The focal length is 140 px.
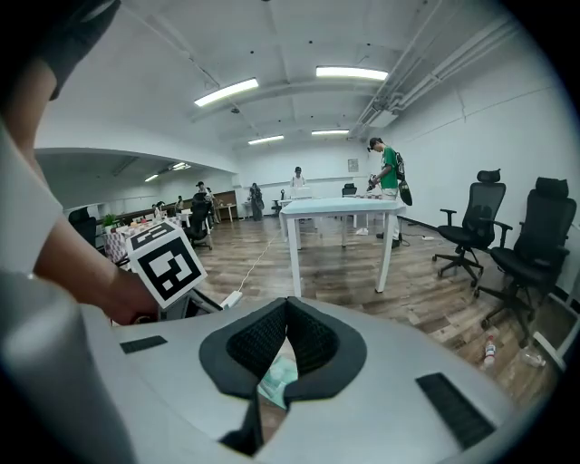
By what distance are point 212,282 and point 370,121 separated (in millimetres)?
5080

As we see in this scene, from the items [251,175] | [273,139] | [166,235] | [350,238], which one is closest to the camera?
[166,235]

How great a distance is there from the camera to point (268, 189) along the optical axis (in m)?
5.645

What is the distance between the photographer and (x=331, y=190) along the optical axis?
5.339 meters

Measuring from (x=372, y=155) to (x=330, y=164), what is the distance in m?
1.661

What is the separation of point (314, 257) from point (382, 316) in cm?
111.0

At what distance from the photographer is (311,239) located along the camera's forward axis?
8.296 ft

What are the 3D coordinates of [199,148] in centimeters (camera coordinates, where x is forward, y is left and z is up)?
(330.4, 262.2, 241.9)

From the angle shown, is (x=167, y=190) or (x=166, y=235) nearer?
(x=166, y=235)

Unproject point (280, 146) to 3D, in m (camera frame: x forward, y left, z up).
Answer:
(5.016, 0.304, 3.349)

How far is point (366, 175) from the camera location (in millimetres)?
4994

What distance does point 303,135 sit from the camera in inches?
185.44

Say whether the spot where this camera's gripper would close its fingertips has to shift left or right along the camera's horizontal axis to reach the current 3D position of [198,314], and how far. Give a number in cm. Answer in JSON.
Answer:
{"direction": "left", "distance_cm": 11.0}

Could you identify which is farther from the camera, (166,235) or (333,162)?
(333,162)

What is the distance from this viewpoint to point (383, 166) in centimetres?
171.8

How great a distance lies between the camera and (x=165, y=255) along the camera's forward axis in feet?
0.367

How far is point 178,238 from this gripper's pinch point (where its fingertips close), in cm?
12.2

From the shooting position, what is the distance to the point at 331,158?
4.978 meters

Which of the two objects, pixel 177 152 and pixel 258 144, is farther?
pixel 258 144

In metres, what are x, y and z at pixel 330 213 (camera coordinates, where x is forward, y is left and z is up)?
(0.843, -0.268, 0.102)

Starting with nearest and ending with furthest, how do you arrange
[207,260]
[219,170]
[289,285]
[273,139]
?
1. [289,285]
2. [207,260]
3. [273,139]
4. [219,170]

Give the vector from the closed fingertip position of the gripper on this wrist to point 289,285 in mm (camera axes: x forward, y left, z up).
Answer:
(1174, -22, -491)

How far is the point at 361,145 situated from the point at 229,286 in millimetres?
6354

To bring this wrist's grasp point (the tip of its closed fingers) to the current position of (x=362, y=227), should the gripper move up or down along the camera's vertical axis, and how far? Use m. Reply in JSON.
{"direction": "up", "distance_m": 0.108}

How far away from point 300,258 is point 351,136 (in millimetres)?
5361

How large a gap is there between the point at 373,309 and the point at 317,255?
1078 mm

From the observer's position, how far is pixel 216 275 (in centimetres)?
149.7
